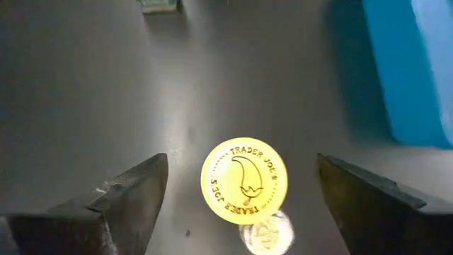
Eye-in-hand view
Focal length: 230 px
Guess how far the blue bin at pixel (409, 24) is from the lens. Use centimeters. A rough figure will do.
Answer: 20 centimeters, roughly.
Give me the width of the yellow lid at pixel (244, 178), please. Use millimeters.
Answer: Around 47 millimeters across.
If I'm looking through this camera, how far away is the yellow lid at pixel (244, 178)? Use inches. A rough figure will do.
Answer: Roughly 5 inches.
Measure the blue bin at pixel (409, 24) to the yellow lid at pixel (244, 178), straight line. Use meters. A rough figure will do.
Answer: roughly 0.20 meters
